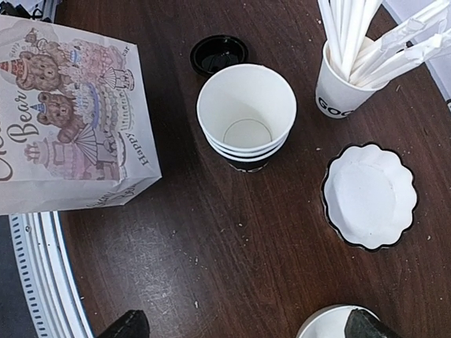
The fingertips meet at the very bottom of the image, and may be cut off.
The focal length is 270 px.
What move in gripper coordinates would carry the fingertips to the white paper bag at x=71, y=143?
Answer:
162 mm left; 39 mm up; 148 mm forward
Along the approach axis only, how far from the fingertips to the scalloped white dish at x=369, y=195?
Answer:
249 mm
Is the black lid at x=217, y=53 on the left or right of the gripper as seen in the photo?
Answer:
left
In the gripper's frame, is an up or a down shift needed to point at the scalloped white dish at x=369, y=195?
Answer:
down
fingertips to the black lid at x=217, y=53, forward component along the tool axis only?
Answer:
386 mm
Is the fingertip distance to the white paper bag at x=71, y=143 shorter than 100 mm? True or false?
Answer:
false
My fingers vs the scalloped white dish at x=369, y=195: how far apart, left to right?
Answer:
173 mm right
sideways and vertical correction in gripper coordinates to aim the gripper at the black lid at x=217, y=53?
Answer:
44 mm left; 127 mm up
